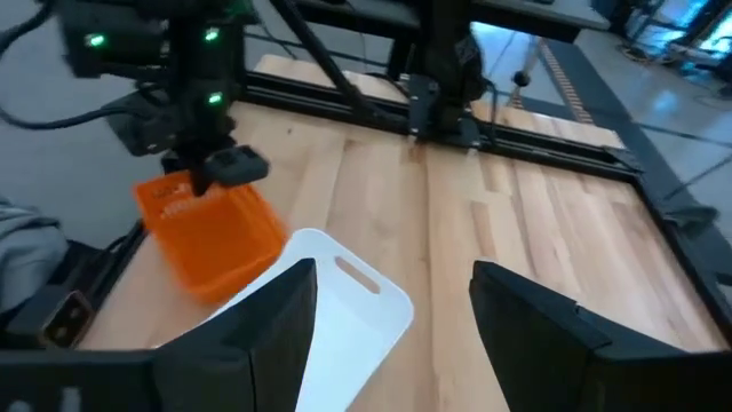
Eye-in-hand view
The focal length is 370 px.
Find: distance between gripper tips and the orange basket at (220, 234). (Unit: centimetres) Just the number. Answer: 37.7
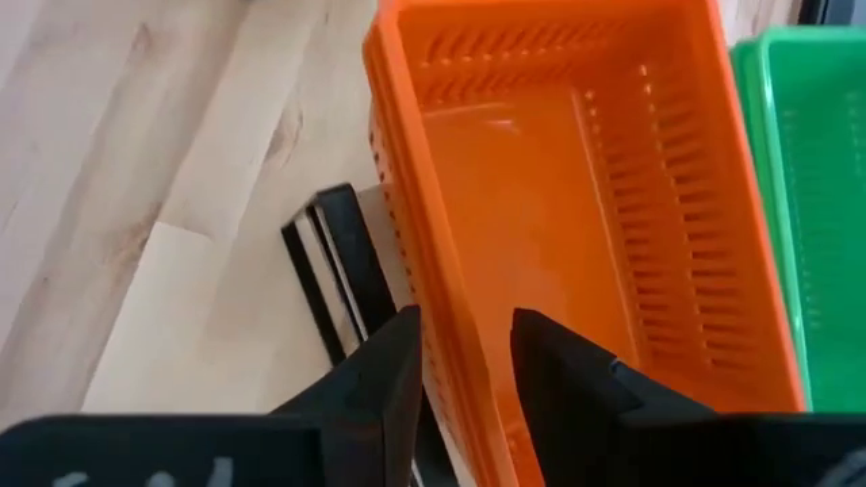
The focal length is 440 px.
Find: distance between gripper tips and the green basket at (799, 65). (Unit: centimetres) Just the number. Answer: 17.6
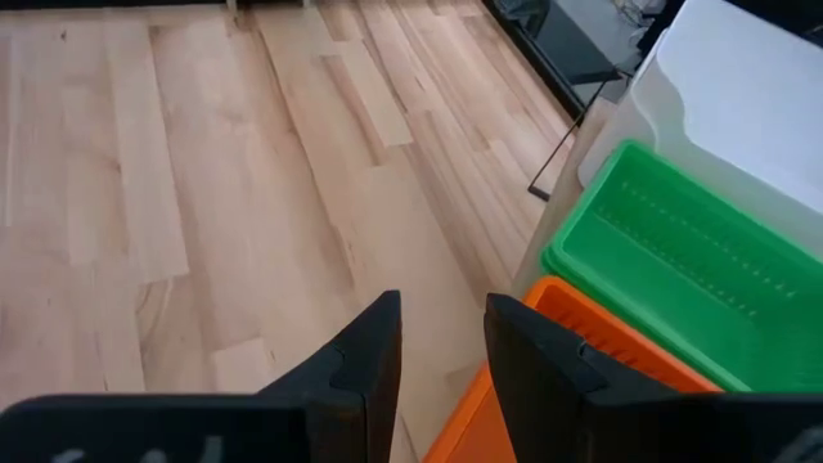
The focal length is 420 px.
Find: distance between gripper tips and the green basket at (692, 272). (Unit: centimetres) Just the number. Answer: 23.9
